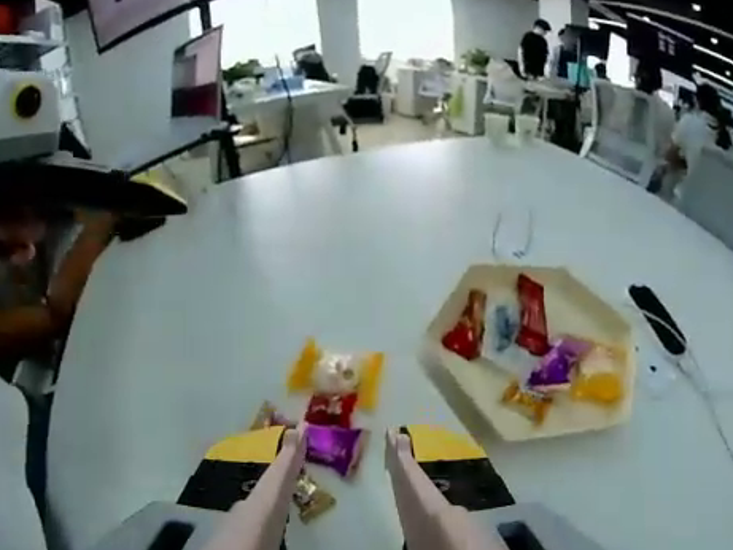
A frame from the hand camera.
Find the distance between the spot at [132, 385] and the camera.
34.0 cm
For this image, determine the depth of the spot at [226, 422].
33.6 cm
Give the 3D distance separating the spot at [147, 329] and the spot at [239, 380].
18.8 cm
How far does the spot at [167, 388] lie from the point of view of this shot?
35.5 cm
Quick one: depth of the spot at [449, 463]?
8.1 cm
